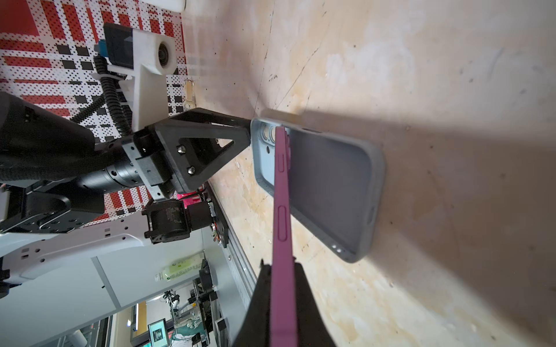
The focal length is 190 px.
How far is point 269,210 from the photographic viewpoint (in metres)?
0.235

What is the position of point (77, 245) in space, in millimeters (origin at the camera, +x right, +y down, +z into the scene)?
(-369, 129, 351)

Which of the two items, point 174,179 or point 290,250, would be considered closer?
point 290,250

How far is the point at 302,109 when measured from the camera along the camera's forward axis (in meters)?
0.149

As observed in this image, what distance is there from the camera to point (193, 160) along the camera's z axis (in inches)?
7.51

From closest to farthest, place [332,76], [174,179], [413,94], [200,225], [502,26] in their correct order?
[502,26] → [413,94] → [332,76] → [174,179] → [200,225]

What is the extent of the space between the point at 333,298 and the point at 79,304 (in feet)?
3.799

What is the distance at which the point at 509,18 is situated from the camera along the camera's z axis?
5.8 centimetres

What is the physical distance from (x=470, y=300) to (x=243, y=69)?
9.96 inches

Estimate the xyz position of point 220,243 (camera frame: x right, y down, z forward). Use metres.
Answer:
(-0.161, 0.181, 0.511)

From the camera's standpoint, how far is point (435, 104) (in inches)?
3.05

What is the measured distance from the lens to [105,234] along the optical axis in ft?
1.223

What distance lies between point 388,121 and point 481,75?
0.111ft

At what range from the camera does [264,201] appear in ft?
0.803

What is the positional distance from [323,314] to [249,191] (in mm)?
166

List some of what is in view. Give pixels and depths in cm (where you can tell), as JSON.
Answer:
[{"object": "phone case", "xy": [328, 186]}, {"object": "counter", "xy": [421, 75], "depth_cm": 8.0}, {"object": "purple-edged phone", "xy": [282, 210], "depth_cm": 8.6}]

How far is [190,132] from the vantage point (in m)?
0.176

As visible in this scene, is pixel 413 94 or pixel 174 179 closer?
pixel 413 94
